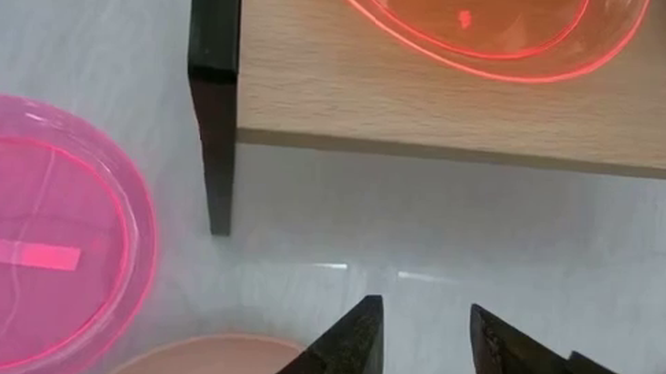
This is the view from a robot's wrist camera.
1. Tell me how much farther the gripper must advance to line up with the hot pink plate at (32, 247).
12.2 cm
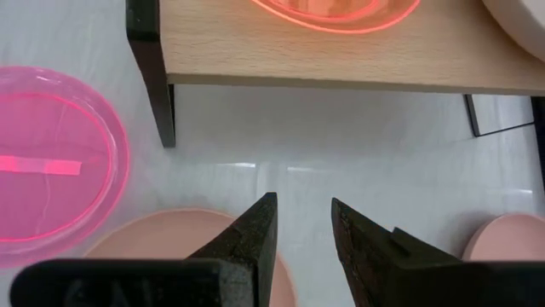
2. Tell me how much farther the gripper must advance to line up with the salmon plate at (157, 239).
10.4 cm
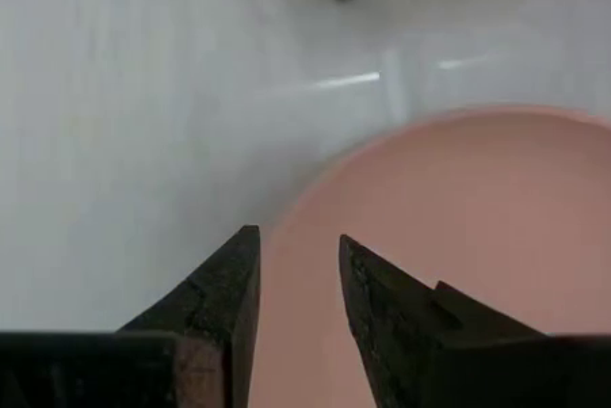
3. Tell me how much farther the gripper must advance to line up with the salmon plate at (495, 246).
5.4 cm
